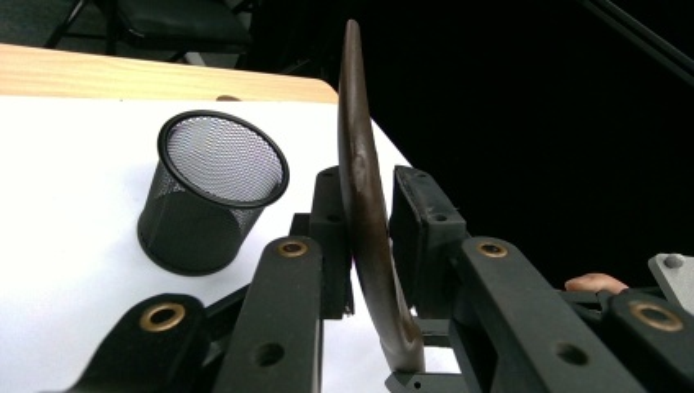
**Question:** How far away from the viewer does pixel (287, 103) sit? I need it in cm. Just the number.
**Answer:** 51.4

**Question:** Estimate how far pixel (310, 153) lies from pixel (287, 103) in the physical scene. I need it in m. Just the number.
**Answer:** 0.097

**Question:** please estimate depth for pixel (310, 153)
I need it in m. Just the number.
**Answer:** 0.468

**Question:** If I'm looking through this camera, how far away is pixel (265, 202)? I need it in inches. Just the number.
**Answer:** 9.3

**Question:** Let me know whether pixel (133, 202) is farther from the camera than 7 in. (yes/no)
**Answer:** Yes

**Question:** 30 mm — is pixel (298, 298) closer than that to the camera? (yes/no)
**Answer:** No

